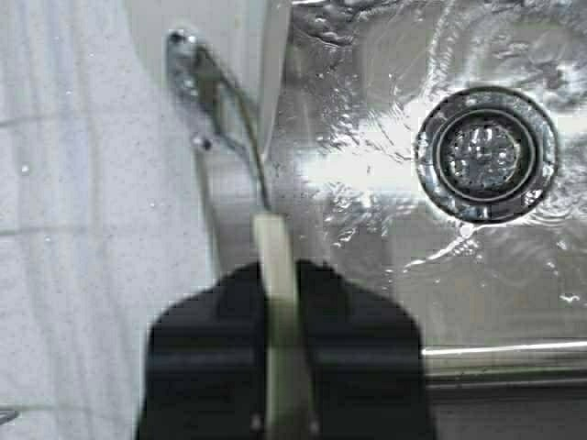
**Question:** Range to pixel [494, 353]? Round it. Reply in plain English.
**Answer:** Seen from the camera, pixel [494, 353] lies at a depth of 0.45 m.

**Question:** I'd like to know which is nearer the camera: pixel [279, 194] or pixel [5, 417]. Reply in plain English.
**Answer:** Of pixel [279, 194] and pixel [5, 417], the lower depth value goes to pixel [5, 417].

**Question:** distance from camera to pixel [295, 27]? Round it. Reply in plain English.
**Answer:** Along the camera's viewing axis, pixel [295, 27] is 0.50 m out.

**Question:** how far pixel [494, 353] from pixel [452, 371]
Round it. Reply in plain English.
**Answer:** The distance separating pixel [494, 353] and pixel [452, 371] is roughly 0.03 m.

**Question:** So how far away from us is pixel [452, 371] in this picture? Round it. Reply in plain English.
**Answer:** From the viewpoint of this photo, pixel [452, 371] is 0.45 m away.

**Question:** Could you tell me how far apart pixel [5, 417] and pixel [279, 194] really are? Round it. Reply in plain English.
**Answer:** The Euclidean distance from pixel [5, 417] to pixel [279, 194] measures 0.26 m.

